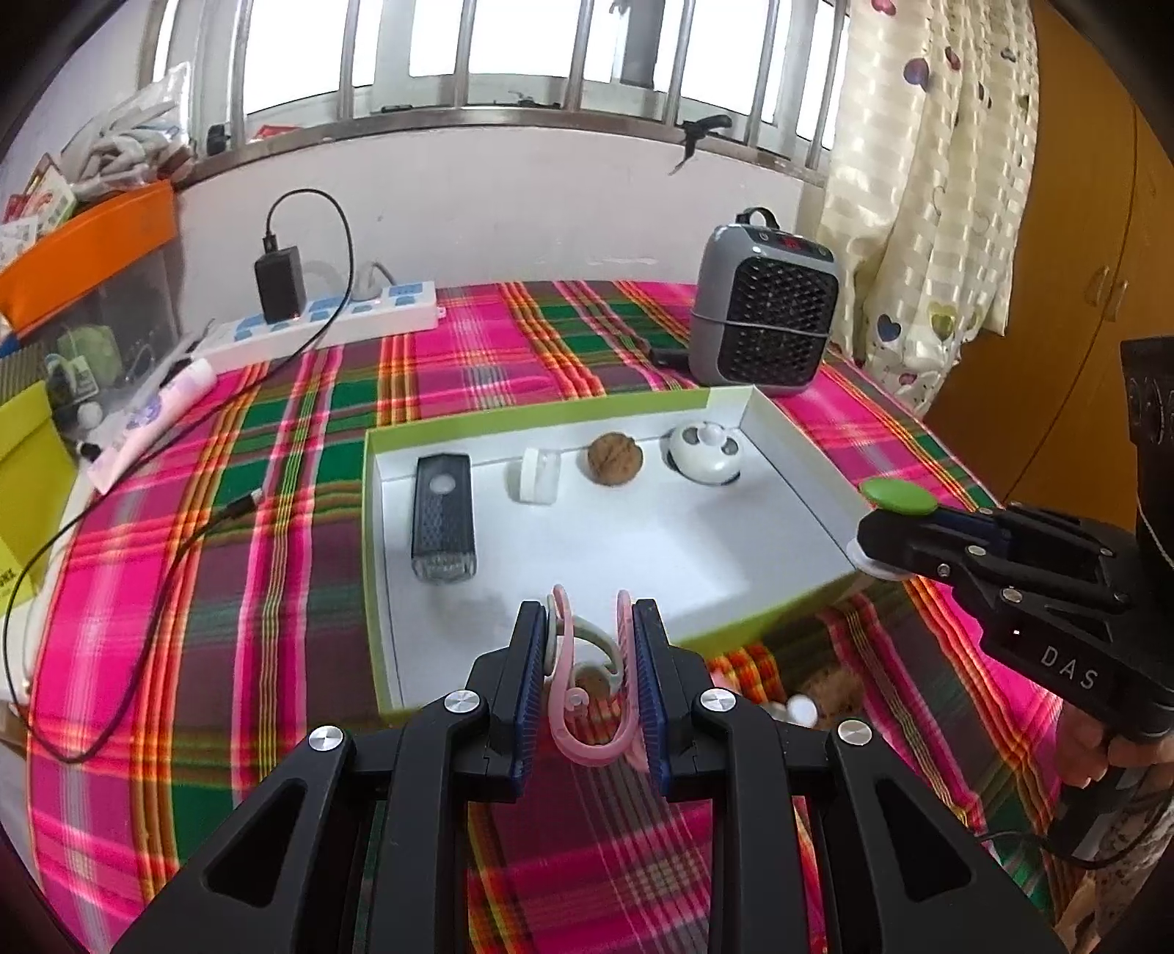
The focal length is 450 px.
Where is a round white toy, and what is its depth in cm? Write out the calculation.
Location: (705, 454)
Opposite edges: (665, 454), (743, 454)
Size in pixels = 743 - 665 = 78 px
Actual size: about 4.7 cm
Distance from the camera = focal length * actual size / size in pixels = 450 * 4.7 / 78 = 27.1 cm
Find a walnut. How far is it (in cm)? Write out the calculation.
Location: (615, 459)
Opposite edges: (589, 479), (635, 441)
Size in pixels = sqrt((635 - 589)^2 + (479 - 441)^2) = 60 px
Actual size: about 3.2 cm
Distance from the camera = focal length * actual size / size in pixels = 450 * 3.2 / 60 = 24.0 cm
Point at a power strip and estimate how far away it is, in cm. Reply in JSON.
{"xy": [323, 323], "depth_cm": 33.0}
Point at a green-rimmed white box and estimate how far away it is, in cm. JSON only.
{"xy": [371, 558], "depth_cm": 16.4}
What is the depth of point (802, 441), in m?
0.248
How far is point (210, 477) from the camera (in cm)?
21.8
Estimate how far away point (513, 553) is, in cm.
20.9
